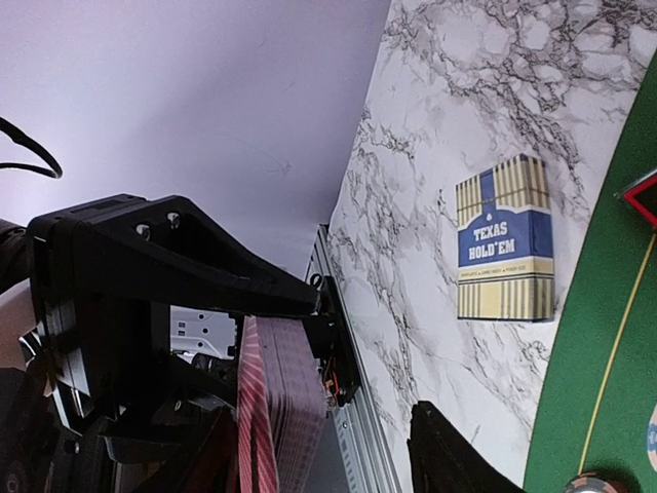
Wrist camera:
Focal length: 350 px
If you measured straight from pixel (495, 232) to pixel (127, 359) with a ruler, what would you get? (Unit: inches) My estimate is 7.9 in.
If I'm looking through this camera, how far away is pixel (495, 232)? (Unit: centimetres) 18.5 cm, roughly.
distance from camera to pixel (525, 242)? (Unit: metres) Its depth is about 0.162 m.
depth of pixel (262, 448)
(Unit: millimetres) It's about 77 mm away.
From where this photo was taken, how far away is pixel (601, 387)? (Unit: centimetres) It's roughly 11.8 cm from the lens.
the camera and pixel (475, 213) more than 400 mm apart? No
